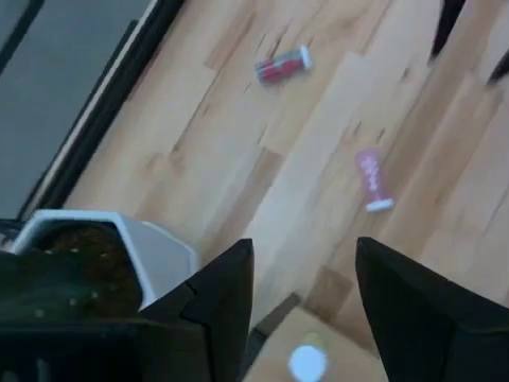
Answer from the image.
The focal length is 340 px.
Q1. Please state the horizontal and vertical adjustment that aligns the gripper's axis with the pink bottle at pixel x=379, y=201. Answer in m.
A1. right 0.097 m, down 0.070 m

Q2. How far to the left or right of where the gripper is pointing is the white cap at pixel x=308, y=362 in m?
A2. right 0.016 m

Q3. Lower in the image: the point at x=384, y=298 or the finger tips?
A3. the point at x=384, y=298

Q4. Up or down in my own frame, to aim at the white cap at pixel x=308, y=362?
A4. down

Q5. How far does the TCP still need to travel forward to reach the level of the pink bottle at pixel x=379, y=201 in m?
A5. about 0.230 m

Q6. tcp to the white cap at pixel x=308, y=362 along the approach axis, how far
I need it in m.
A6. about 0.102 m

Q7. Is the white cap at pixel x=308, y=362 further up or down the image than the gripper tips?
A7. down

